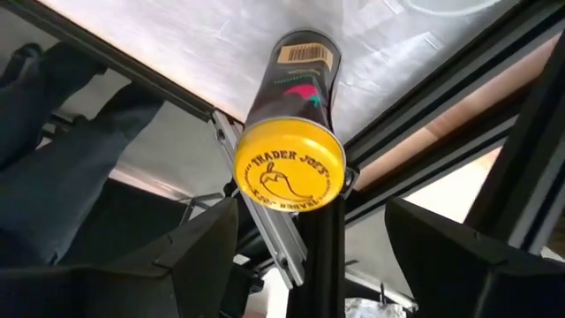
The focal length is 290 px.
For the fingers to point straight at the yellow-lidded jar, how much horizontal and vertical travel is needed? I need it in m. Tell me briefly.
Translate 0.010 m left and 0.026 m up.
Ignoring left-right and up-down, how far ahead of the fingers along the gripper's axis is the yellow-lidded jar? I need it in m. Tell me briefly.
0.015 m.
